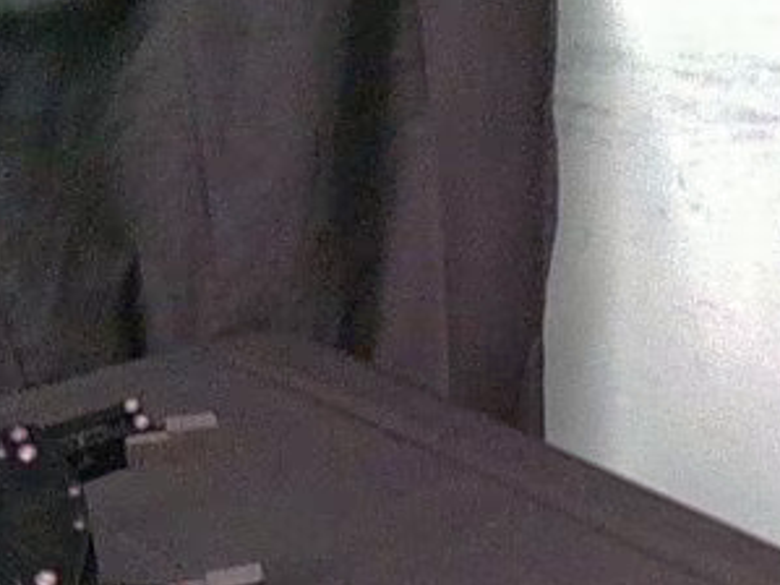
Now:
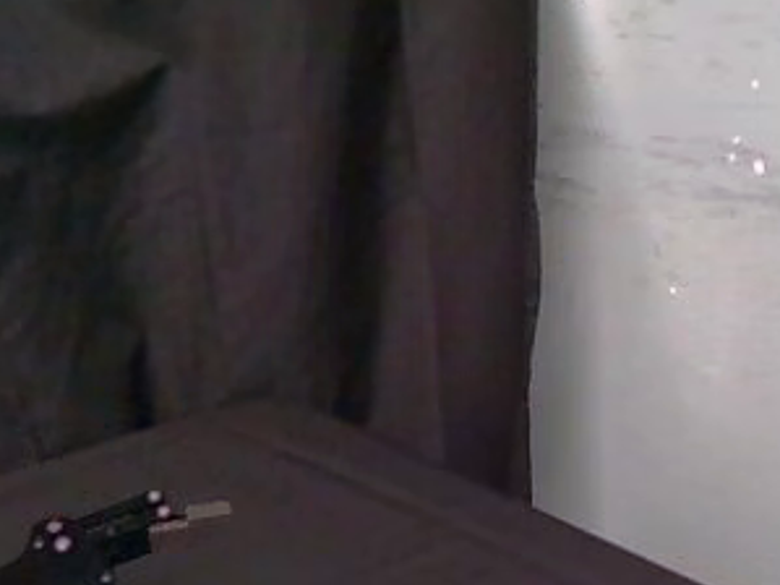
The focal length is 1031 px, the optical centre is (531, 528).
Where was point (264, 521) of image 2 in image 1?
[259, 452]
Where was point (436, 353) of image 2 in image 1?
[445, 286]
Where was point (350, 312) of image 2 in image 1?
[355, 240]
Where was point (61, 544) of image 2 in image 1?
[25, 454]
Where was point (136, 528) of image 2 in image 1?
[111, 440]
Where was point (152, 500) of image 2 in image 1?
[129, 409]
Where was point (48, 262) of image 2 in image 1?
[32, 176]
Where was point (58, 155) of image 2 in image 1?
[42, 58]
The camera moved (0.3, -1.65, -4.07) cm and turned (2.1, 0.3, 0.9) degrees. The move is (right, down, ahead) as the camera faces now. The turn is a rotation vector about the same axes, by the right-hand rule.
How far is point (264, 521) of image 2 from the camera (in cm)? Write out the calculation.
In image 1: (259, 452)
Lens distortion: small
Without the rotation = (259, 452) rotated by (-2.1, -0.3, -0.9) degrees = (253, 494)
Shift in y = 494 - 521 = -27 px
Pixels from centre = 494 - 528 = -34 px
Depth = (focal length * move down - pixels from centre * move ahead) / shift = (1031 * (-1.65) - (-34) * (-4.07)) / (-27) = (-1701.15 - 138.38) / (-27) = -1839.53 / (-27) = 68.1 cm
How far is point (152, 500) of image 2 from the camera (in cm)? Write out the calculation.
In image 1: (129, 409)
Lens distortion: small
Without the rotation = (129, 409) rotated by (-2.1, -0.3, -0.9) degrees = (123, 453)
Shift in y = 453 - 500 = -47 px
Pixels from centre = 453 - 528 = -75 px
Depth = (focal length * move down - pixels from centre * move ahead) / shift = (1031 * (-1.65) - (-75) * (-4.07)) / (-47) = (-1701.15 - 305.25) / (-47) = -2006.4 / (-47) = 42.7 cm
